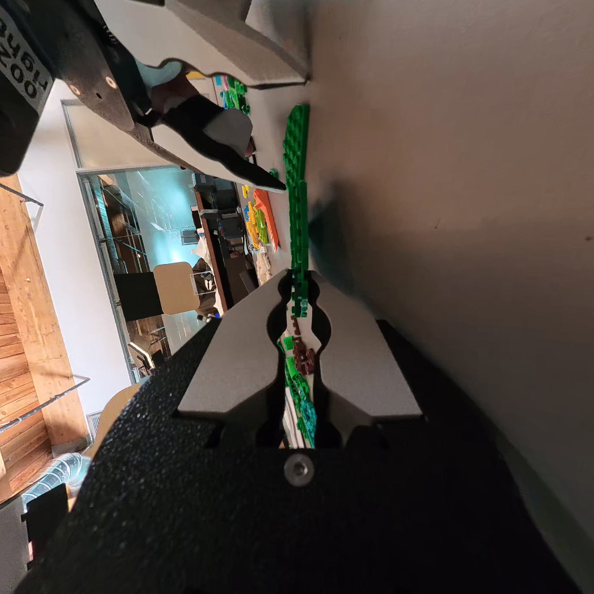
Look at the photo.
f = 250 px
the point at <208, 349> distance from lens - 0.08 meters
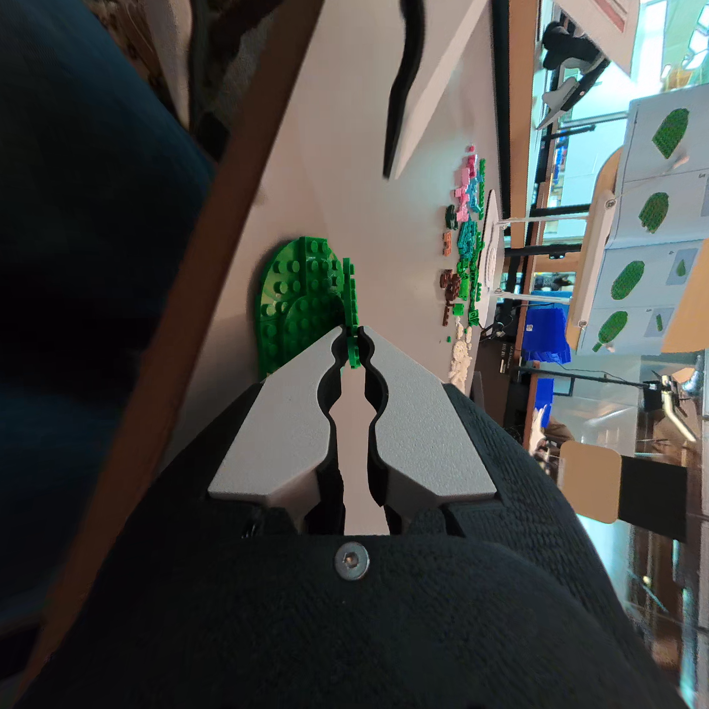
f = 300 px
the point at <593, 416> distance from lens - 3.28 meters
